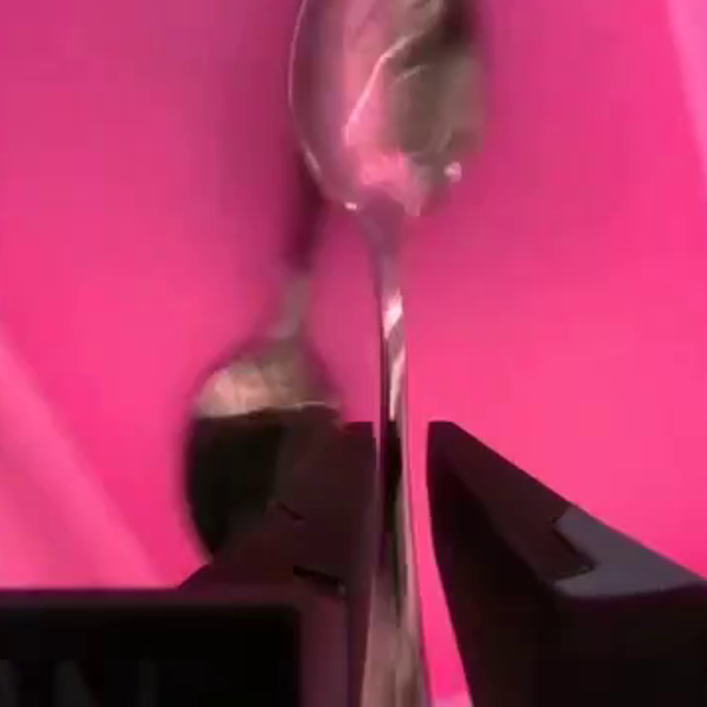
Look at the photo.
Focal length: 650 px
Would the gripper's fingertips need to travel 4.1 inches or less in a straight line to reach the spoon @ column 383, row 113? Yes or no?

yes

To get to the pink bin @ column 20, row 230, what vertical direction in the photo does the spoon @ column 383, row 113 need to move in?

down

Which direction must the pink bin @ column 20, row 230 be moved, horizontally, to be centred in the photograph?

right

